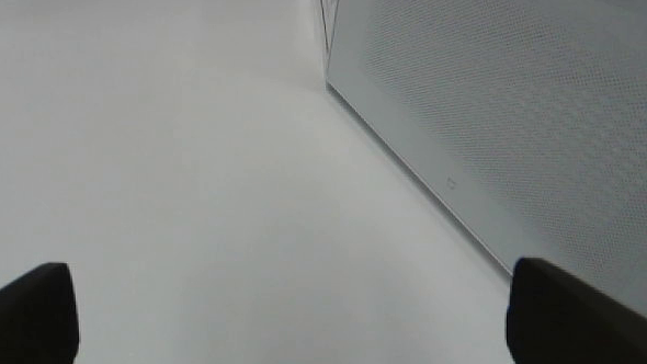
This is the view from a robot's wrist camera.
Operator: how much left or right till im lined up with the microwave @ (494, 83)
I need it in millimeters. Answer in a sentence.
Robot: I need to move sideways to line up with the microwave @ (494, 83), and the move is 122 millimeters right.
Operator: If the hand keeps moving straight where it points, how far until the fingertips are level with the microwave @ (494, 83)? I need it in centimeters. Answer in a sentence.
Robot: Along where the gripper points, the separation between its tips and the microwave @ (494, 83) is 21.5 centimeters.
